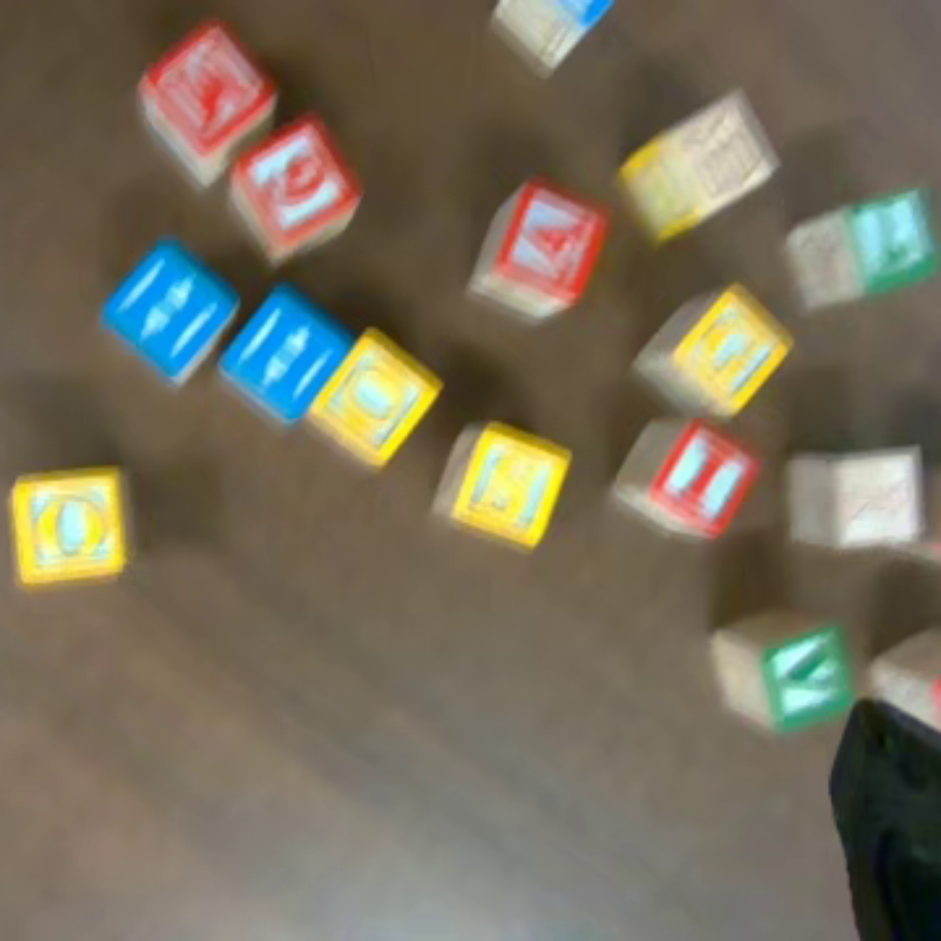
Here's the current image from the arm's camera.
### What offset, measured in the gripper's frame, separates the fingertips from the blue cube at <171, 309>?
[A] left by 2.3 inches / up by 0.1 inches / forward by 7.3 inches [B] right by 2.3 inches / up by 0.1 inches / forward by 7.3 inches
[A]

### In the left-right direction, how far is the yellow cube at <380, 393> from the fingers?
Right by 0.2 inches.

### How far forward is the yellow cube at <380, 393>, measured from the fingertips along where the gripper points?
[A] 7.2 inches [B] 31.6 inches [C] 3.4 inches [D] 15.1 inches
[A]

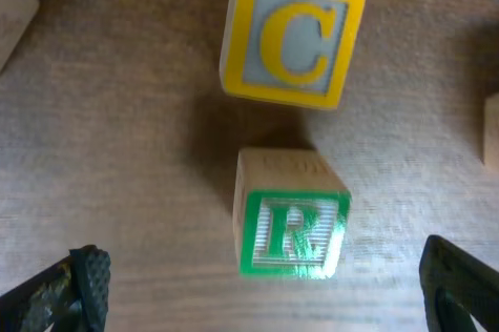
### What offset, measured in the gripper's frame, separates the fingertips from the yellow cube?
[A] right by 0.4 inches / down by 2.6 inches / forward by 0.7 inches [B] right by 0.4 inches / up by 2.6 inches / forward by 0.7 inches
[B]

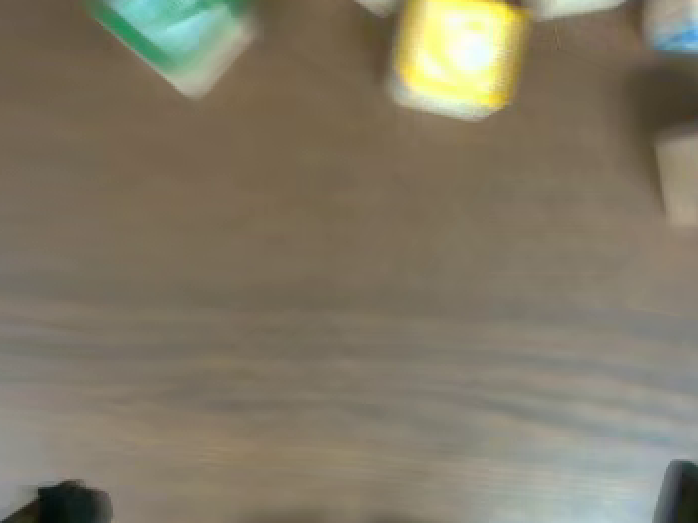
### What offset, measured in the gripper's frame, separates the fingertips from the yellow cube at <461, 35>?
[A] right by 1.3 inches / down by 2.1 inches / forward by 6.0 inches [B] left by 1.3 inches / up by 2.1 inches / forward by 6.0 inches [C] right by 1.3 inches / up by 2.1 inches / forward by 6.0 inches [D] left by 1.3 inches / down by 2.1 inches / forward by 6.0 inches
[C]

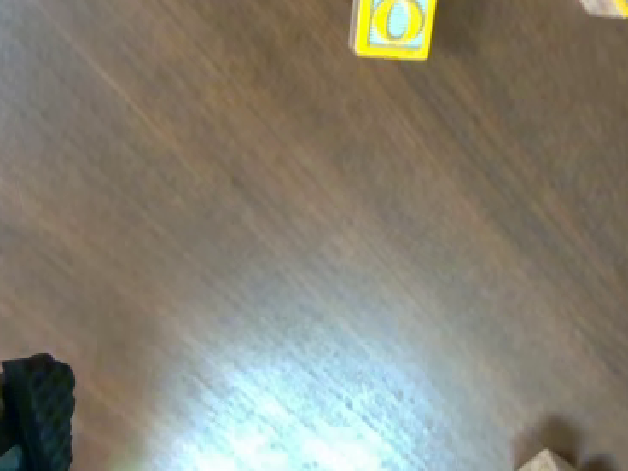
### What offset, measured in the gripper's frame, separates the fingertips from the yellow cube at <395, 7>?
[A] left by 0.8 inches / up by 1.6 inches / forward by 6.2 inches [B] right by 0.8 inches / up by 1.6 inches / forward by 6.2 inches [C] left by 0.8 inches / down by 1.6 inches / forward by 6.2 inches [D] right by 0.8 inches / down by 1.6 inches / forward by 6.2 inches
[B]

